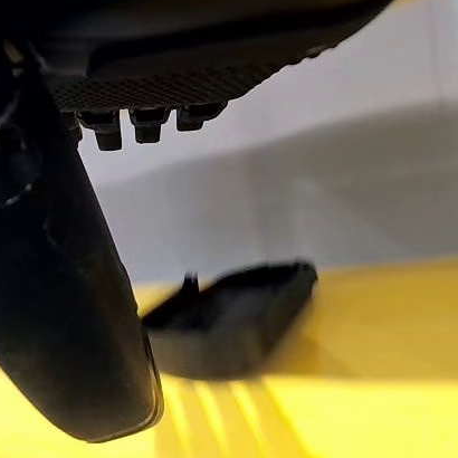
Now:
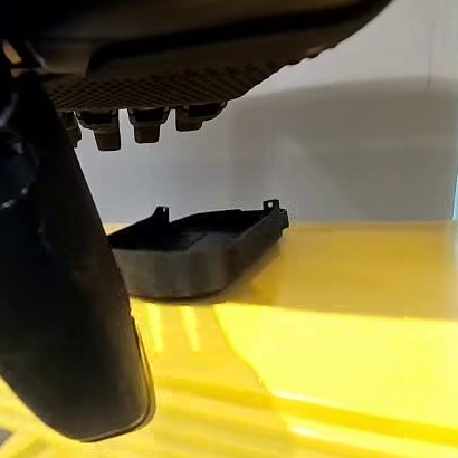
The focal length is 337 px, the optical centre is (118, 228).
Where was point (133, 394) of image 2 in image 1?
on the gripper
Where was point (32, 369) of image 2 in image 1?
on the gripper
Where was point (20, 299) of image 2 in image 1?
on the gripper
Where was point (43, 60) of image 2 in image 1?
on the gripper
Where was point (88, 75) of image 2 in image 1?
on the gripper
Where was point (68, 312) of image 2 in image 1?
on the gripper
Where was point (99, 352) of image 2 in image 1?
on the gripper
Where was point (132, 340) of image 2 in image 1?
on the gripper
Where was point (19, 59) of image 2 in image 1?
on the gripper
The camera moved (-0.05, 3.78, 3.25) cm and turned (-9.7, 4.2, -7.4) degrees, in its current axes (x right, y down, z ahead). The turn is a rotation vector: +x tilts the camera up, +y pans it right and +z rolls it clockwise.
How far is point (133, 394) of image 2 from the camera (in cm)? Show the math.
Match in image 1: it moves with the camera, so can't triangulate
Depth ≈ 8.5 cm
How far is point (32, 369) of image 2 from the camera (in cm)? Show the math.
Match in image 1: it moves with the camera, so can't triangulate
Depth ≈ 7.1 cm
